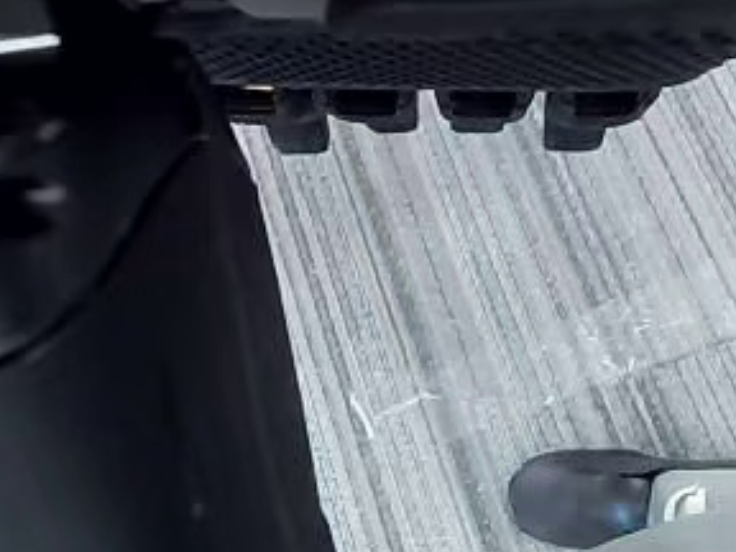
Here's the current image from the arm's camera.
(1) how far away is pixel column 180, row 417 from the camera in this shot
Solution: Around 5.8 cm.
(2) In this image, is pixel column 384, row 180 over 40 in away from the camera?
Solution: No.
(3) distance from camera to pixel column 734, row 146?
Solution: The camera is 62.2 cm from pixel column 734, row 146.
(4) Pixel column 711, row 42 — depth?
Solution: The camera is 7.9 cm from pixel column 711, row 42.
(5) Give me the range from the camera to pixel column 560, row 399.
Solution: The depth is 60.8 cm.
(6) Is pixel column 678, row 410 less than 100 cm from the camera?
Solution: Yes.
